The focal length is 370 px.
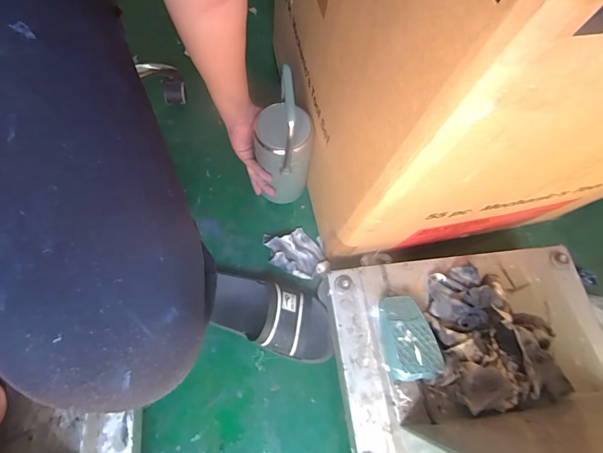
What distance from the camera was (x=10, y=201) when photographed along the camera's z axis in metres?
0.163

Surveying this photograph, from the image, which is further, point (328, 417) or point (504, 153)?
point (328, 417)

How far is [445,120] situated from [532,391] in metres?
0.431

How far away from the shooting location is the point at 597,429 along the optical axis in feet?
1.826

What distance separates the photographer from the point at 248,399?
2.159 feet

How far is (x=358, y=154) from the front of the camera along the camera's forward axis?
450 mm

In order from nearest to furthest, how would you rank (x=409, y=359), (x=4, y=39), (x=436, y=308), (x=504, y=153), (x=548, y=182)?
1. (x=4, y=39)
2. (x=504, y=153)
3. (x=548, y=182)
4. (x=409, y=359)
5. (x=436, y=308)

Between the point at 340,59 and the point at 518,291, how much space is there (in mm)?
494

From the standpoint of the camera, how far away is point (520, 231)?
0.865 m

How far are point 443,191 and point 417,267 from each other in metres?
0.257

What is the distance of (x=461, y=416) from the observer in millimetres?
526

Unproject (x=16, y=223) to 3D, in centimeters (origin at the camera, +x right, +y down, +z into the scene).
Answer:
(-13.0, -0.1, 16.2)

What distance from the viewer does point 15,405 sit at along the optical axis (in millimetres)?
501

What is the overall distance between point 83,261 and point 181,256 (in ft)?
0.161

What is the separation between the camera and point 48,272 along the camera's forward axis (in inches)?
6.49

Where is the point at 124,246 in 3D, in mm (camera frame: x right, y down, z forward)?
(-88, 9, 181)

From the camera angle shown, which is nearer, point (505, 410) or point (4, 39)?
point (4, 39)

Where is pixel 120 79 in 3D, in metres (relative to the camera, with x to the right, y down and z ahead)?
(-0.109, -0.088, 0.210)

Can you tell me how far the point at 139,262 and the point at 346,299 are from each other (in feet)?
1.574

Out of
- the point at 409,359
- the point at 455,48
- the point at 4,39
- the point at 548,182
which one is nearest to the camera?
the point at 4,39

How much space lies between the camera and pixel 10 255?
162 millimetres

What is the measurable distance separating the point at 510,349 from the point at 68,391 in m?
0.565

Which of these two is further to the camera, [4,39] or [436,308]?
[436,308]
